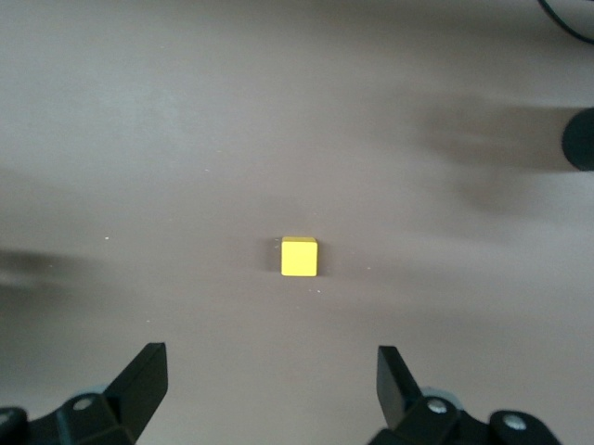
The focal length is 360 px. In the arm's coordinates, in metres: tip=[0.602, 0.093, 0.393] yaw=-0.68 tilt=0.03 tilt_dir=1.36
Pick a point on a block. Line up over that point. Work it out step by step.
Block: at (299, 256)
Where the gripper would land: (292, 243)
Offset right in the picture ≈ 0.010 m
Offset up in the picture ≈ -0.019 m
Picture right, in the arm's axes = (cos(yaw), sin(yaw)) = (cos(-0.68), sin(-0.68)) = (0.778, -0.629)
Picture up, in the arm's axes = (-sin(yaw), cos(yaw)) = (0.629, 0.778)
Move = offset right × picture right + offset up × picture up = 0.010 × (0.778, -0.629) + (-0.019) × (0.629, 0.778) = (-0.004, -0.021) m
New position = tip + move = (0.602, 0.093) + (-0.004, -0.021) = (0.598, 0.072) m
Length of the move = √((-0.004)² + (-0.021)²) = 0.021 m
Lined up already (within 0.02 m)? 0.021 ≥ 0.02, so no
